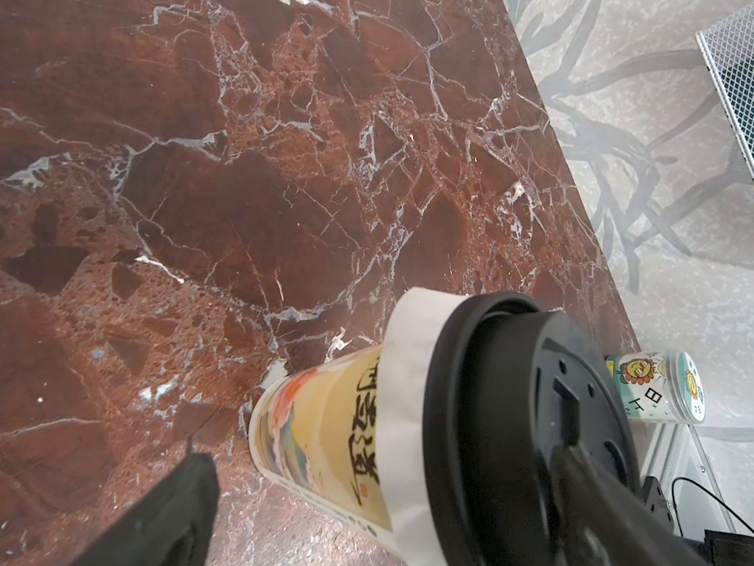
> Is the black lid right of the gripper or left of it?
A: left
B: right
B: right
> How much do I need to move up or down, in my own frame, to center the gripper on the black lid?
Up by 1.1cm
